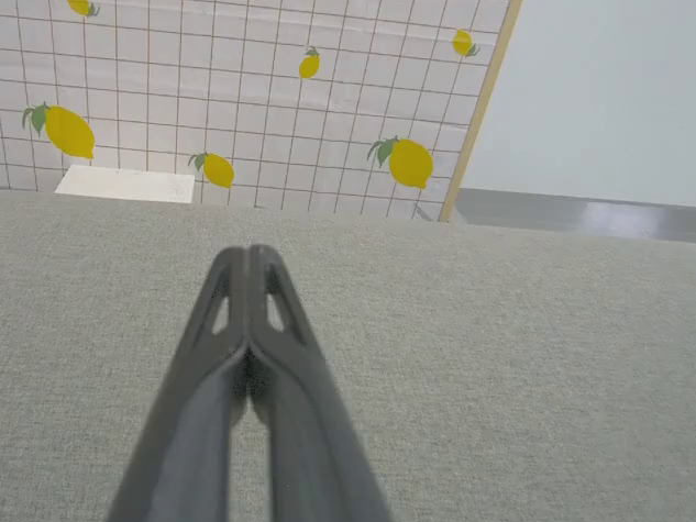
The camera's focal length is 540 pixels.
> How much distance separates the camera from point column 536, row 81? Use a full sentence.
Along the camera's viewing axis, point column 536, row 81 is 1.142 meters out.
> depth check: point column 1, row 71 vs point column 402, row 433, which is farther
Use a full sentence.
In this photo, of point column 1, row 71 and point column 402, row 433, the more distant one is point column 1, row 71.
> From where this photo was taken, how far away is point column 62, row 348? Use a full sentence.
From the viewpoint of this photo, point column 62, row 348 is 0.264 meters away.
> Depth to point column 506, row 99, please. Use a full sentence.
The distance from the camera to point column 506, row 99 is 1.152 meters.
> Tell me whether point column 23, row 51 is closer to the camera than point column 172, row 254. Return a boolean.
false
